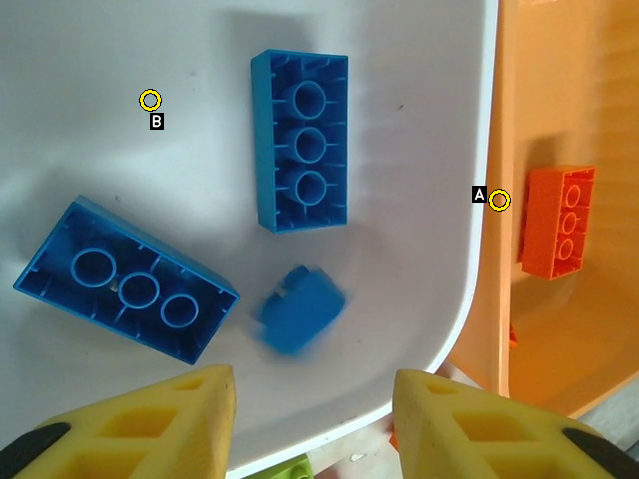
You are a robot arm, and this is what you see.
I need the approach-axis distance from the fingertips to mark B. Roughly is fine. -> 8 cm
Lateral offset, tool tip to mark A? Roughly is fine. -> 6 cm right
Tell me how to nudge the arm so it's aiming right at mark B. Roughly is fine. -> 6 cm left; 6 cm up
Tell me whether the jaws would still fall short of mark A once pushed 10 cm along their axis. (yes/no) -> no
